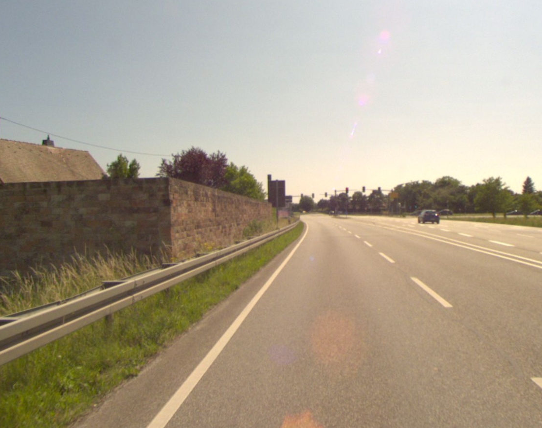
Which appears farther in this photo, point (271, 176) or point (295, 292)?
point (271, 176)

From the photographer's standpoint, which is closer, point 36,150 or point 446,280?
point 446,280

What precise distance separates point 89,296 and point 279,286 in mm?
4429

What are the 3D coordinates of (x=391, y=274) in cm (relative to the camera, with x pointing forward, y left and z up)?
(1092, -310, -154)

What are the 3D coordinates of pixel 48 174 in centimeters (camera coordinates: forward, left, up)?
(3669, 1682, 300)

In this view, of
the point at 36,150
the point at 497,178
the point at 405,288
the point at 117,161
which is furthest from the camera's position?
the point at 497,178

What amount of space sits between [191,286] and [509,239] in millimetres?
18071

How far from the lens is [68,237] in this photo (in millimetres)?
10998

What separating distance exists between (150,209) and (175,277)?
330 centimetres

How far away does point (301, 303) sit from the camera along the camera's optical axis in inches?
319

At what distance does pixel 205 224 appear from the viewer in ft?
44.3

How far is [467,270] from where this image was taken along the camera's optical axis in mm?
10847

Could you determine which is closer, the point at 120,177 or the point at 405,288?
the point at 405,288

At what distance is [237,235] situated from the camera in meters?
20.0

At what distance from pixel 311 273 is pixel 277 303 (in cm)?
391

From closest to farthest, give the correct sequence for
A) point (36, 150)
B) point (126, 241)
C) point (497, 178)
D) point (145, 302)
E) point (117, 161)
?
point (145, 302) < point (126, 241) < point (36, 150) < point (117, 161) < point (497, 178)

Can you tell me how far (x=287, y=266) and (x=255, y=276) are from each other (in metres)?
2.19

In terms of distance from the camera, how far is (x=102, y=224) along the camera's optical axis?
10.7 metres

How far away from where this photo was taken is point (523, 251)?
14661mm

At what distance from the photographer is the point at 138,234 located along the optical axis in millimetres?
10236

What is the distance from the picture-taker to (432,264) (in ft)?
40.7

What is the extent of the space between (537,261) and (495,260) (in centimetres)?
115

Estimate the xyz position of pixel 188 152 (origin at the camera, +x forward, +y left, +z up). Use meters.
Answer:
(37.19, 6.43, 4.96)
